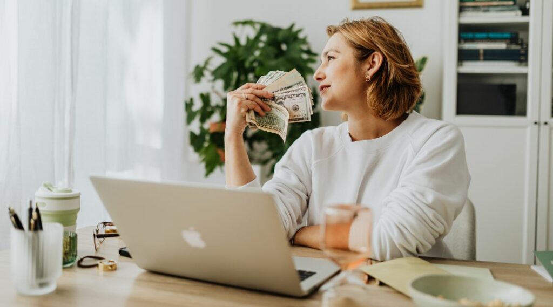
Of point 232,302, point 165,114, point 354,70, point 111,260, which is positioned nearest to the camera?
point 232,302

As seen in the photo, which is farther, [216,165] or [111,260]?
[216,165]

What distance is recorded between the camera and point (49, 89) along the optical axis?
2053mm

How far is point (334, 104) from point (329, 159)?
0.17m

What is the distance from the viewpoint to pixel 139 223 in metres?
0.85

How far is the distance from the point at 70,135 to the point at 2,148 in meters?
0.40

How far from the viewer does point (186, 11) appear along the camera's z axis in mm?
3395

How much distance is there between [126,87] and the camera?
266 centimetres

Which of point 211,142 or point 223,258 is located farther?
point 211,142

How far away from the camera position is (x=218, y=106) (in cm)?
310

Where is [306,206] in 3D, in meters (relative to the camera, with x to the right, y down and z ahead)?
(0.09, 0.16, 1.52)

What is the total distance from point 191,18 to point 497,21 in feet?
6.47

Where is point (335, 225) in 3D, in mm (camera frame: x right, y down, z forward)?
(87, 105, 730)

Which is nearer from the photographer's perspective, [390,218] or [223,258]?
[223,258]

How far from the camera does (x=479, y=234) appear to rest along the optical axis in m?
2.75

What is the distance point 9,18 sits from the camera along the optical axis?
1.88 metres

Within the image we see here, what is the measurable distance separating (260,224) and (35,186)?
1.62 meters

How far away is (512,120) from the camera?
8.86ft

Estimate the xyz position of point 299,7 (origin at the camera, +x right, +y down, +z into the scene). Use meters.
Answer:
(0.15, -0.98, 3.36)

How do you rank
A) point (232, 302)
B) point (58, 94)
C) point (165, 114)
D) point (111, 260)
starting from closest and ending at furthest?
point (232, 302), point (111, 260), point (58, 94), point (165, 114)

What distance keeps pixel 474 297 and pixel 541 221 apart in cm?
230

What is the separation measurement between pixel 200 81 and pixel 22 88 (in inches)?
52.6

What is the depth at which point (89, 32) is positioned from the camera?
2.35 meters
